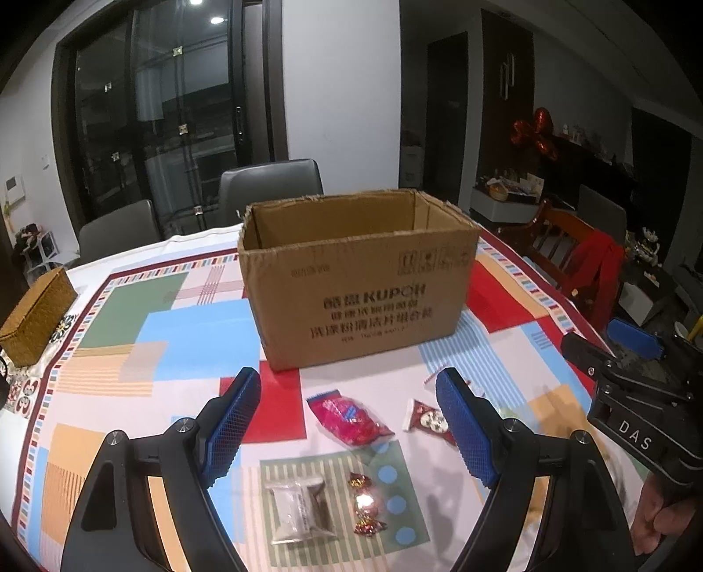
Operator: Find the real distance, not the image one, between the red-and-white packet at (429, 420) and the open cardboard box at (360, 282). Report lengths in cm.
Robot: about 14.6cm
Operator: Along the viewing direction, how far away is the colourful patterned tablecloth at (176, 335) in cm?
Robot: about 34.4cm
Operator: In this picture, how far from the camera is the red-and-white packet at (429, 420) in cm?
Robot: about 22.9cm
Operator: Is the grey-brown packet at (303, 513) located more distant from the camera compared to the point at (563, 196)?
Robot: no
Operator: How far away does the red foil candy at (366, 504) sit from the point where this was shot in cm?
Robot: about 17.0cm
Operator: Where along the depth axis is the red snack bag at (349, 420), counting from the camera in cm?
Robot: about 21.7cm
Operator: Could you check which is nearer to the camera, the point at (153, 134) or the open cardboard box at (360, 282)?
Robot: the open cardboard box at (360, 282)
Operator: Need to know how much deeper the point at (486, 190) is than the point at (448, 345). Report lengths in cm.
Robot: about 177.4cm
